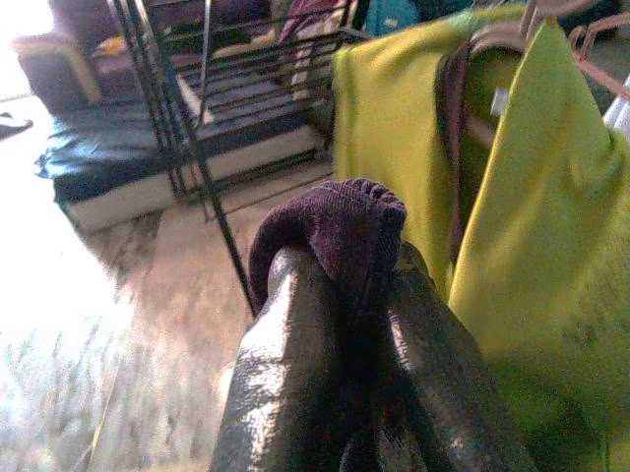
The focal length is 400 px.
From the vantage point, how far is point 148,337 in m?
0.96

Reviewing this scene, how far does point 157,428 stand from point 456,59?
2.830 ft

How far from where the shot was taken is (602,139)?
17.8 cm

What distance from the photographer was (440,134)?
0.26 meters

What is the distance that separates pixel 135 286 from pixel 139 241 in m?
0.18

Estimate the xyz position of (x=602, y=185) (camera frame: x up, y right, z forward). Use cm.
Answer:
(2.3, 12.6, 17.8)

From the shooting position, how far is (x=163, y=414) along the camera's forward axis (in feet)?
2.72

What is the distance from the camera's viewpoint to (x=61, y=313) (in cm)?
102.3

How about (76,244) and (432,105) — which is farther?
(76,244)

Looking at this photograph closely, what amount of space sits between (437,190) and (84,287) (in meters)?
1.10

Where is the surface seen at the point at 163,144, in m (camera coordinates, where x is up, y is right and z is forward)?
(0.270, -0.454, 1.152)

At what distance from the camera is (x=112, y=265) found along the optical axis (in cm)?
113.3

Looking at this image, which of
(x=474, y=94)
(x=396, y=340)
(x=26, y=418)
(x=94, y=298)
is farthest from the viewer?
(x=94, y=298)

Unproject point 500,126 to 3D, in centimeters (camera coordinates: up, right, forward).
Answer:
(5.4, 8.7, 19.2)

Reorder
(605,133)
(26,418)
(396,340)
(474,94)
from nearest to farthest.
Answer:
(396,340) < (605,133) < (474,94) < (26,418)

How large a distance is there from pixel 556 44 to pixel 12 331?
123.9 centimetres

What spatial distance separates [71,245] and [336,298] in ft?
4.48

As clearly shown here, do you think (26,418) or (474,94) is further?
(26,418)

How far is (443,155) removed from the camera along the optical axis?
0.26 m

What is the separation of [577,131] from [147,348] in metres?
0.97

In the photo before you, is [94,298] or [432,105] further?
[94,298]

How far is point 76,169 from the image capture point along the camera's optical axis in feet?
3.72

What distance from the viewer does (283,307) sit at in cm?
6.4
